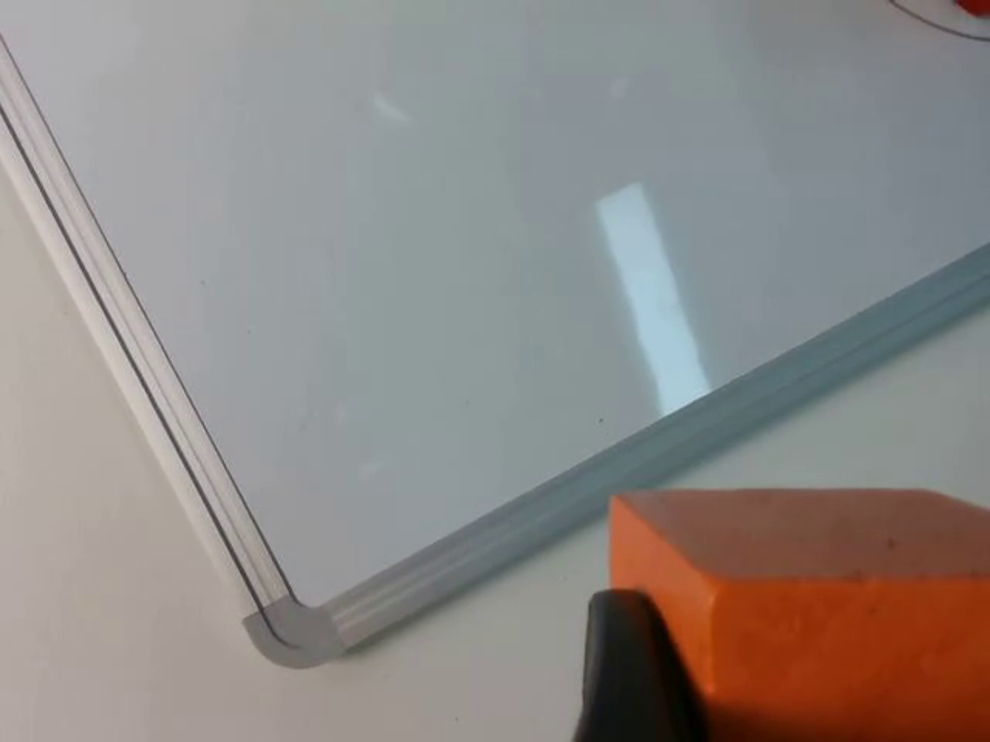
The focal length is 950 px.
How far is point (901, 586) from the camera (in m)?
0.091
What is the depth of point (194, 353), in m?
0.309
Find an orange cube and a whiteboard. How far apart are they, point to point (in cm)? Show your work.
Orange cube: at (826, 611), depth ≈ 9.2 cm
Whiteboard: at (449, 251), depth ≈ 32.6 cm
Offset in the image plane ≈ 8.4 cm
Depth offset = 32.6 - 9.2 = 23.4 cm
Total distance = √(offset in the image plane² + depth offset²) = √(8.4² + 23.4²) = 24.9 cm
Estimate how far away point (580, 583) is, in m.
0.325
